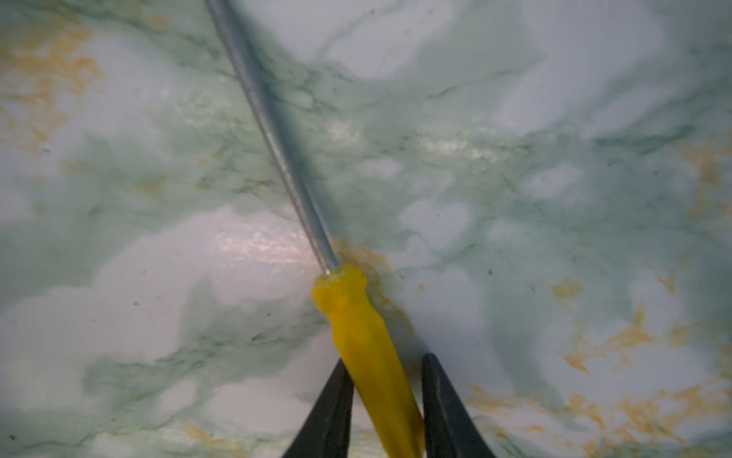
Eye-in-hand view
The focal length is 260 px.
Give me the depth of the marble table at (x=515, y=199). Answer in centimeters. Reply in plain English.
Measured from the camera, the marble table at (x=515, y=199) is 7.7 cm away.

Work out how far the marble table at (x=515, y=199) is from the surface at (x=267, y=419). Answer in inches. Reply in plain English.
In the real scene, the marble table at (x=515, y=199) and the surface at (x=267, y=419) are separated by 4.8 in, point to point.

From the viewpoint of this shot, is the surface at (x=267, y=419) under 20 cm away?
yep

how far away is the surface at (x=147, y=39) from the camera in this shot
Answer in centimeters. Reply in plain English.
Along the camera's viewing axis, the surface at (x=147, y=39) is 6.7 cm out.

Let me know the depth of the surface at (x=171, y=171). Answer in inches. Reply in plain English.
Seen from the camera, the surface at (x=171, y=171) lies at a depth of 3.0 in.

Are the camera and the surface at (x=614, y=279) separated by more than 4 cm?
yep

